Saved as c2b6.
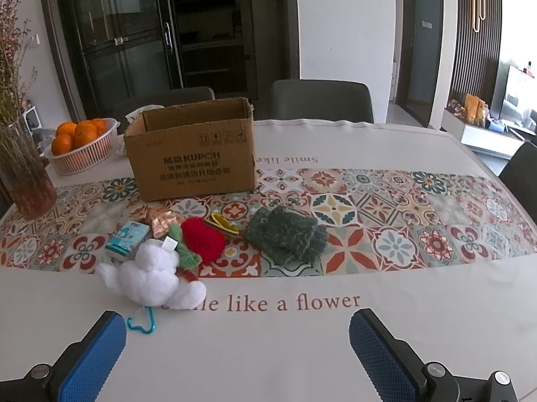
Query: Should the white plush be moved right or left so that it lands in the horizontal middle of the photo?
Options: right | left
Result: right
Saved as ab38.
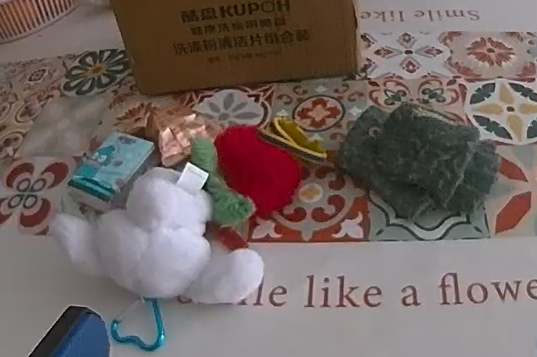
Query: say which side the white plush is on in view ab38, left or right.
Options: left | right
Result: left
